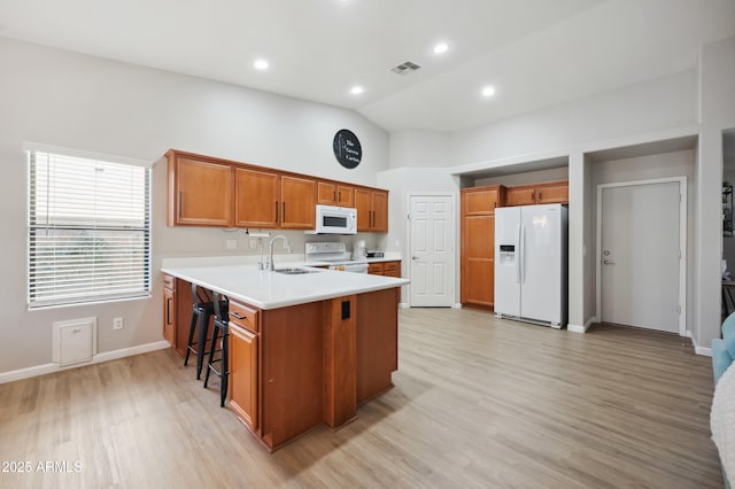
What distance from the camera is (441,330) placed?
13.9ft

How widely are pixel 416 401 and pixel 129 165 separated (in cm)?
361

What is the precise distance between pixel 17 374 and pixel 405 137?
577 cm

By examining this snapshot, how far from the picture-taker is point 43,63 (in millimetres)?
2840

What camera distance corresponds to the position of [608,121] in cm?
414

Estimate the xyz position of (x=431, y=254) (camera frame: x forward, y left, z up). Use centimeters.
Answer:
(557, -114, -17)

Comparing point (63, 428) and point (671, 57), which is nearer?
point (63, 428)

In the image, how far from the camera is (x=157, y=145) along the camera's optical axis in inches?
134

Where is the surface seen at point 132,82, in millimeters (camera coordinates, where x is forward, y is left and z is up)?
(3270, 2466, 1706)

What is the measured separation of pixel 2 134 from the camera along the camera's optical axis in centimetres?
267

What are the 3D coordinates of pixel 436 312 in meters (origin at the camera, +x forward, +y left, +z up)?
(5.20, -1.16, -1.14)

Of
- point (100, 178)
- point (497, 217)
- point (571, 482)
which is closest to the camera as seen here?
point (571, 482)

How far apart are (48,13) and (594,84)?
572 centimetres

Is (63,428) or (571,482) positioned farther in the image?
(63,428)

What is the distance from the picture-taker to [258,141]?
167 inches

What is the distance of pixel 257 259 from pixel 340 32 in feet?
9.27

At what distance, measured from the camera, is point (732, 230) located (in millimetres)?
5129

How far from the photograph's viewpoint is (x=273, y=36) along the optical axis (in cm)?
310

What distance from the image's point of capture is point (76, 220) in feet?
9.81

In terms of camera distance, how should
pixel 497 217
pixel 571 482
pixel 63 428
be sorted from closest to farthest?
pixel 571 482
pixel 63 428
pixel 497 217

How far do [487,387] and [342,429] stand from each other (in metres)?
1.30

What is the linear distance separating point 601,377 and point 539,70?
3.54 m

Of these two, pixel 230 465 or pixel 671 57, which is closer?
pixel 230 465
